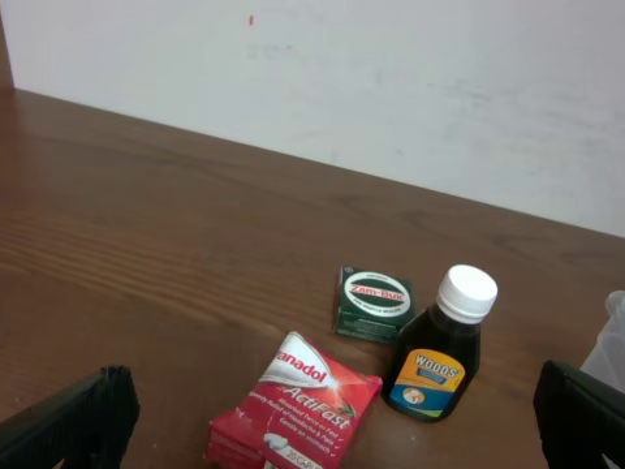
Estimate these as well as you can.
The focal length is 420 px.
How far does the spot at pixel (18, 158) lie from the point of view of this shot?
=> It's about 483 millimeters away.
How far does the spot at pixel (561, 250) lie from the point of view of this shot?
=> It's about 527 millimeters away.
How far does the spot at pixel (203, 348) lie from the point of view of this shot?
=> It's about 306 millimeters away.
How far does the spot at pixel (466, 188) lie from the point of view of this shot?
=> It's about 601 millimeters away.
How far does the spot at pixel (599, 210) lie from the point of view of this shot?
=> It's about 579 millimeters away.
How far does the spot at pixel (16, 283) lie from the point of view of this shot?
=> It's about 328 millimeters away.
